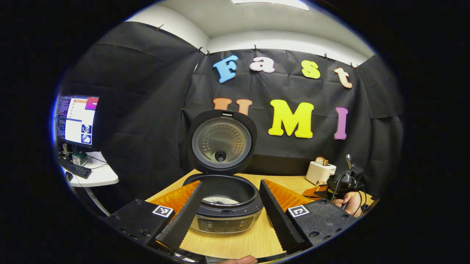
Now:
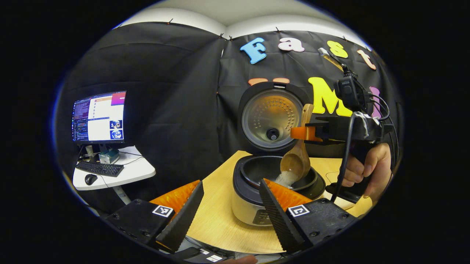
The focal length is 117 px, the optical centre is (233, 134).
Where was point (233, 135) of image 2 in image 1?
[190, 152]
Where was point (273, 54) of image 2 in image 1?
[243, 74]
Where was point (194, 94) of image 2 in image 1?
[160, 107]
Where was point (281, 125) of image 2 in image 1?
[228, 149]
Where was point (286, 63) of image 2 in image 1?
[253, 85]
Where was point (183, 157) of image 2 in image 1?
[144, 168]
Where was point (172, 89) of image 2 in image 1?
[141, 100]
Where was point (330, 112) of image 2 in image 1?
[289, 134]
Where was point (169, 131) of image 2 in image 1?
[133, 141]
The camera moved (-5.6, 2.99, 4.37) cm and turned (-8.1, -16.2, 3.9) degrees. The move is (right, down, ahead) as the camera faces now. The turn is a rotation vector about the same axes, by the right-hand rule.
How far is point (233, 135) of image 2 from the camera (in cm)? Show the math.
Same point in image 1: (190, 152)
Lens distortion: small
Without the rotation = (190, 152) rotated by (8.1, 16.2, -3.9) degrees = (226, 136)
Disparity in x = 226 - 233 = -7 px, too small to triangulate
Depth: about 98.2 cm
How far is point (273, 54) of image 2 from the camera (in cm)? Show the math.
Same point in image 1: (243, 74)
Lens distortion: too large to triangulate
Depth: about 71.7 cm
